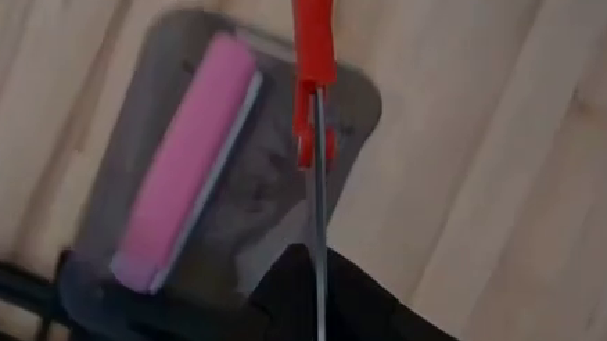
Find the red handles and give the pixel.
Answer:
(315, 21)

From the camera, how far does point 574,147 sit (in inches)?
13.56

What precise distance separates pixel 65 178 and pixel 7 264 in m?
0.082

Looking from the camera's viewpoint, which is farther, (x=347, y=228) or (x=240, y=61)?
(x=347, y=228)

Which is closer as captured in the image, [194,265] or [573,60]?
[194,265]

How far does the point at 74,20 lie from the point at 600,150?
0.401 metres

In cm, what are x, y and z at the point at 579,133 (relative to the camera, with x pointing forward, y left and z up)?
(34.4, -20.3, 2.7)

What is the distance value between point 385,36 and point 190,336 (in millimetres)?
258

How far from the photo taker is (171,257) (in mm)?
276

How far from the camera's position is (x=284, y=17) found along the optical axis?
33.1 cm

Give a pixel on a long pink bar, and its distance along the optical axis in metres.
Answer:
(185,160), 0.258 metres

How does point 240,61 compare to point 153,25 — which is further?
point 153,25

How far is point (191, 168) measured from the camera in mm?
259

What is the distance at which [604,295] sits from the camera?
350 millimetres

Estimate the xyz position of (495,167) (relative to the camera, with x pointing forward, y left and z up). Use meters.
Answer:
(0.342, -0.142, 0.002)

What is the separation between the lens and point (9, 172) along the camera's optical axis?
0.326 m

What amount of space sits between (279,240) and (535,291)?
0.202 metres

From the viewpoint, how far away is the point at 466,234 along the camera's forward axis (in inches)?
13.53

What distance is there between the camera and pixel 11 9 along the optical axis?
12.70 inches
